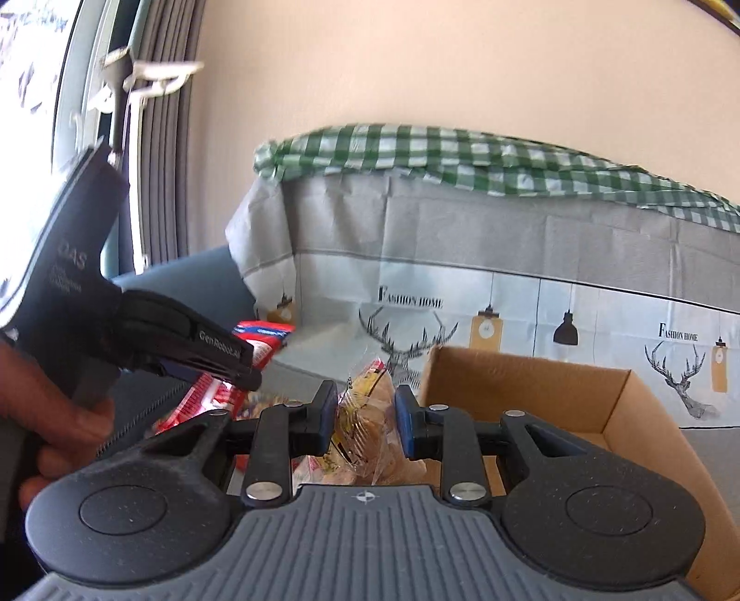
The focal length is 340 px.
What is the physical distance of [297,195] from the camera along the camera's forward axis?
2.244ft

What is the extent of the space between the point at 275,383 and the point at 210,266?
23.6cm

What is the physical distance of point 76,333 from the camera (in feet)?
0.374

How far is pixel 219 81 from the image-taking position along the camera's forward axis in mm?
831

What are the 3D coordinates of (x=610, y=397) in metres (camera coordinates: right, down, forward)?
(0.326, 0.118, 0.367)

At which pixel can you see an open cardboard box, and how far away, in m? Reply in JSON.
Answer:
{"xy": [555, 393], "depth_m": 0.387}

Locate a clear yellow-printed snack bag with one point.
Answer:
(365,416)

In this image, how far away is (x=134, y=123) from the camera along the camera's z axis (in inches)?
23.92

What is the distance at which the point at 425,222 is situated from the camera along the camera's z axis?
65.4cm

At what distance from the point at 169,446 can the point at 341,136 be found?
71.6 centimetres

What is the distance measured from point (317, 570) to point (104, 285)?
0.142 m

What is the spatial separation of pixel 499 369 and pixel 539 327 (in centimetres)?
28.4

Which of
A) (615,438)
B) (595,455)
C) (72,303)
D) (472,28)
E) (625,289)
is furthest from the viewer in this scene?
(472,28)

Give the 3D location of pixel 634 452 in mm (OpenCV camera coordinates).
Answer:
(323, 172, 295)

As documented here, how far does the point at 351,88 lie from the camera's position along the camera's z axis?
762 millimetres

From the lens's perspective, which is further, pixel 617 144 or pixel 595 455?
pixel 617 144

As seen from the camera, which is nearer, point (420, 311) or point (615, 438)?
point (615, 438)

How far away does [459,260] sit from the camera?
64.7 cm

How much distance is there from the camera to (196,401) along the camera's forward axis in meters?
0.240
